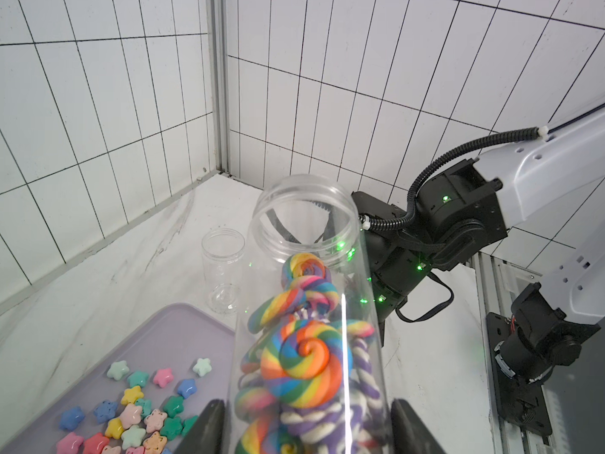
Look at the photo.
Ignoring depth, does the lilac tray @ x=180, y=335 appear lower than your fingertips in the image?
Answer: no
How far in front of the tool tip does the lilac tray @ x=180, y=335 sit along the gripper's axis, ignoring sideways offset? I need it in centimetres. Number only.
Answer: 26.3
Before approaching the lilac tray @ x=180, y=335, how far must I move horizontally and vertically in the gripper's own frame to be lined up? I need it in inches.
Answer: left 7.2 and down 8.2
